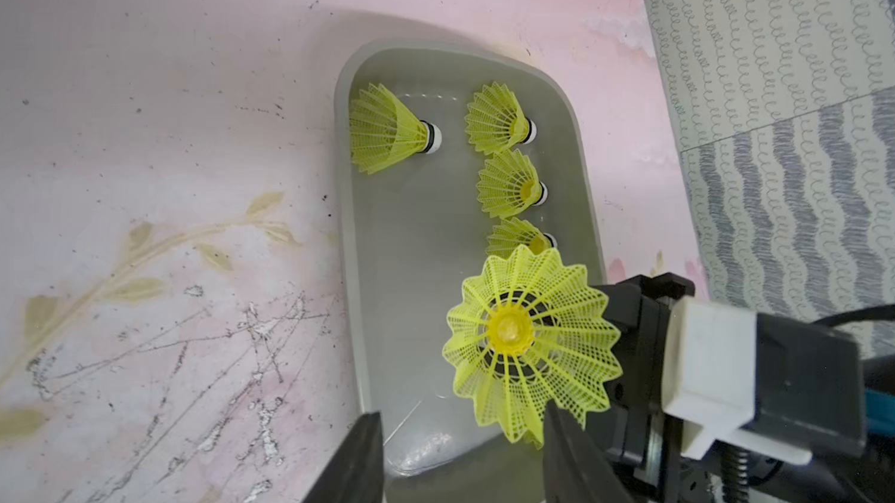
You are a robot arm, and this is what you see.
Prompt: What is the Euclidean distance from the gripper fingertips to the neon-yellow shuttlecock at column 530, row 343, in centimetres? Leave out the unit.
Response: 5.8

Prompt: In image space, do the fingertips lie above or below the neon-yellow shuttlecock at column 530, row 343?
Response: below

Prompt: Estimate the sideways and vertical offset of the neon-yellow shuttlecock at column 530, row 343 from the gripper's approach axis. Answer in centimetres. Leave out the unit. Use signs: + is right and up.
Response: 2.4, -2.0

